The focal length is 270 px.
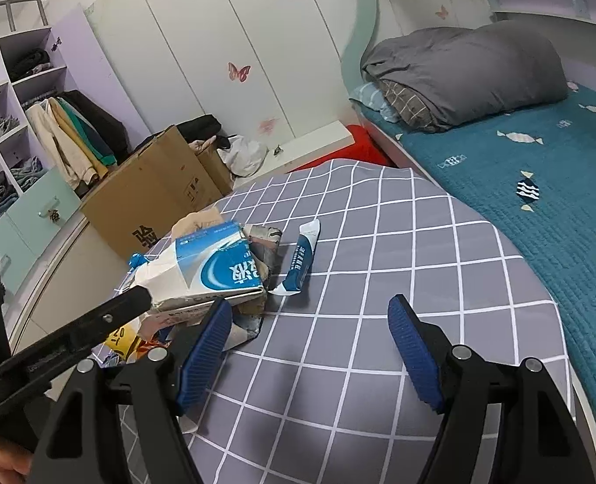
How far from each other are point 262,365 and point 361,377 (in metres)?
0.07

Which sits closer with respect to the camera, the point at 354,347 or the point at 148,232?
the point at 354,347

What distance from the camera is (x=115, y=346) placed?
0.21 metres

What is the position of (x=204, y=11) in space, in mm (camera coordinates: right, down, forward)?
(-500, -1170, 942)

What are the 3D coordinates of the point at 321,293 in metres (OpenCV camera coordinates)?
(0.017, 0.039, 0.202)

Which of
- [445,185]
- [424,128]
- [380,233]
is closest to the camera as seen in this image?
[380,233]

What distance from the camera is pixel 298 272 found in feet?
0.66

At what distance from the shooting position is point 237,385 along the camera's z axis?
172 mm

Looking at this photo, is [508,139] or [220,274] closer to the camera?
[220,274]

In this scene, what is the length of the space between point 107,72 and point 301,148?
1232mm

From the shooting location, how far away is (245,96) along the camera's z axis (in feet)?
4.21

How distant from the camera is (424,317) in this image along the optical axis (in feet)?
0.49

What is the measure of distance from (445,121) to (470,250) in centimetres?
80.9

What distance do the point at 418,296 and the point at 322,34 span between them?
56.56 inches

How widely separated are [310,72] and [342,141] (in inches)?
17.74

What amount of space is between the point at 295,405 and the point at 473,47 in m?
1.14

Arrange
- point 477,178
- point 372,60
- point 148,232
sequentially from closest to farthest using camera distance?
point 477,178 < point 148,232 < point 372,60

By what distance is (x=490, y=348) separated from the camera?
11.3 cm

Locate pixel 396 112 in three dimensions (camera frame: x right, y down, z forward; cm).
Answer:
(40.8, -54.2, 98.5)

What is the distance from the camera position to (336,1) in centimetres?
95.4

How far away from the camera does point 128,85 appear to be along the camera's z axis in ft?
3.68

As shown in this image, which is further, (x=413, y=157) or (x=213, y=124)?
(x=213, y=124)

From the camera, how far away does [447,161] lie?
674 mm
